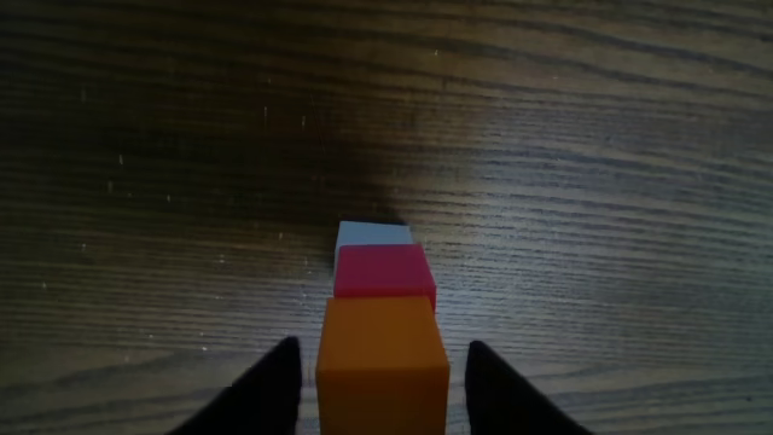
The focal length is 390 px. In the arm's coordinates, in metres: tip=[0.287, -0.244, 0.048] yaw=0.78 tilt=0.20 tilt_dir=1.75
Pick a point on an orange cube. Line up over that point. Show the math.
Orange cube: pixel (382, 361)
Going straight down, the gripper lands at: (378, 363)
Error right in the picture: about 0.000 m
Error up in the picture: about 0.014 m
Picture right, in the arm's axes = (cos(yaw), sin(yaw)) = (cos(0.78), sin(0.78)) = (0.711, 0.703)
Picture up, in the arm's axes = (-sin(yaw), cos(yaw)) = (-0.703, 0.711)
Move = error right * picture right + error up * picture up = 0.000 * (0.711, 0.703) + 0.014 * (-0.703, 0.711) = (-0.010, 0.010) m
New position = tip + move = (0.287, -0.244) + (-0.010, 0.010) = (0.277, -0.234) m
Length of the move = sqrt((-0.010)^2 + 0.010^2) = 0.014 m
Lined up before the move (within 0.02 m)? 0.014 < 0.02, so yes
